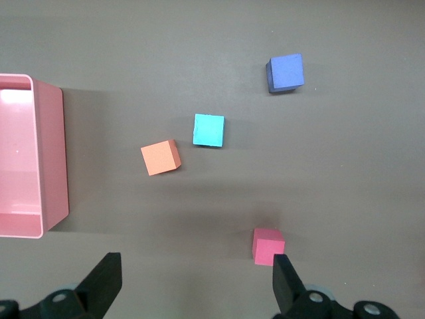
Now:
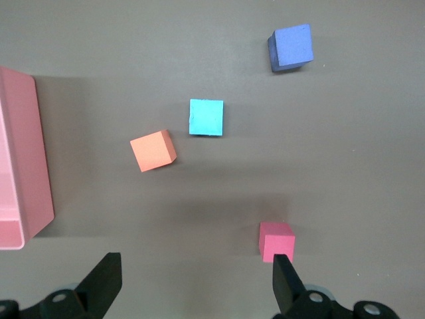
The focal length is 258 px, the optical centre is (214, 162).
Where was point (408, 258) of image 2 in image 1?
[392, 269]
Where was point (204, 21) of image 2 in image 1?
[210, 47]
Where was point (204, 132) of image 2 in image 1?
[206, 143]
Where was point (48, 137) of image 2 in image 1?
[69, 142]
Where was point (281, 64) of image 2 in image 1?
[275, 86]
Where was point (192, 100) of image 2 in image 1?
[197, 115]
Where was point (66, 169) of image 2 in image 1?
[83, 170]
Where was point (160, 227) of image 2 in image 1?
[163, 228]
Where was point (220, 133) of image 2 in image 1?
[220, 145]
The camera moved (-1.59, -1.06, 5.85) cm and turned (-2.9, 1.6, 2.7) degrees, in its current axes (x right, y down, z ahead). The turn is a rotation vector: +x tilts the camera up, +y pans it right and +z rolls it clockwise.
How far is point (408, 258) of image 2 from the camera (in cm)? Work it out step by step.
Match in image 1: (392, 269)
Lens distortion: small
Corrected for the turn = (392, 269) rotated by (2.9, -1.6, -2.7) degrees = (383, 244)
Shift in x = 383 - 408 = -25 px
Pixels from centre = 383 - 214 = 169 px
Depth = (focal length * move right - pixels from centre * move ahead) / shift = (258 * (-1.59) - 169 * 5.85) / (-25) = (-410.22 - 988.65) / (-25) = -1398.87 / (-25) = 56.0 cm
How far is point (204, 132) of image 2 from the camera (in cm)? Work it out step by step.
Match in image 1: (206, 143)
Lens distortion: small
Corrected for the turn = (206, 143) rotated by (2.9, -1.6, -2.7) degrees = (198, 130)
Shift in x = 198 - 204 = -6 px, too small to triangulate
Depth: about 45.7 cm
